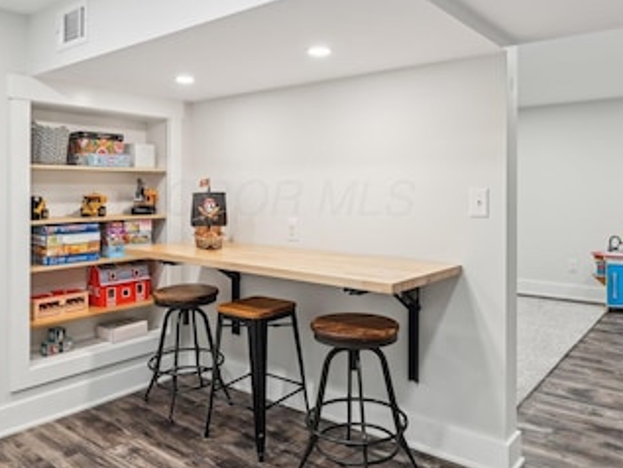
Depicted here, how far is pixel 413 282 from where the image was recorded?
89.1 inches

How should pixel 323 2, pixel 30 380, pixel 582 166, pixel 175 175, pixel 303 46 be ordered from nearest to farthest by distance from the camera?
pixel 323 2 < pixel 303 46 < pixel 30 380 < pixel 175 175 < pixel 582 166

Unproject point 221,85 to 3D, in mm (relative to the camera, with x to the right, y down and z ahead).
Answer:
(-545, -888, 3146)

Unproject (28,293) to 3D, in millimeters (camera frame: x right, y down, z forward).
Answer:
(-1586, 326, 2989)

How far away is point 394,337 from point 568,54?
2822 mm

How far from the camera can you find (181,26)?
2.02 metres

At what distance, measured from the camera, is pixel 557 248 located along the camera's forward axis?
6560 millimetres

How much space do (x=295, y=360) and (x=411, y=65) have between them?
182 centimetres

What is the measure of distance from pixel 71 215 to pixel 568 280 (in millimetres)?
5522

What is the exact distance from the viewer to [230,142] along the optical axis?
3575 mm

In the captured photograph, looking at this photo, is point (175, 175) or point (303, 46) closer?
point (303, 46)

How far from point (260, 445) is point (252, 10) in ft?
6.46

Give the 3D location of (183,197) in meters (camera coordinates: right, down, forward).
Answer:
(-0.91, -0.27, 3.77)

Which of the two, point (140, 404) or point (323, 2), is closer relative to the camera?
point (323, 2)

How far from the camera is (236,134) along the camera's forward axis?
354cm

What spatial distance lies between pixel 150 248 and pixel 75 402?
996 mm

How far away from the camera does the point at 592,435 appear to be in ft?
9.92

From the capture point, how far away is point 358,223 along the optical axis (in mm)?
3021

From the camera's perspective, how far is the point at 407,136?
9.21 ft

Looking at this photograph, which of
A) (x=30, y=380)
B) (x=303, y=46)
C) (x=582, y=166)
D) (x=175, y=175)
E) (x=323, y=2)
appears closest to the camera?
(x=323, y=2)

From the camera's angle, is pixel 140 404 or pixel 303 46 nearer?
pixel 303 46

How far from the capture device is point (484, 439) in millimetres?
2620

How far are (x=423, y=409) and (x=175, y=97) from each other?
2.45m
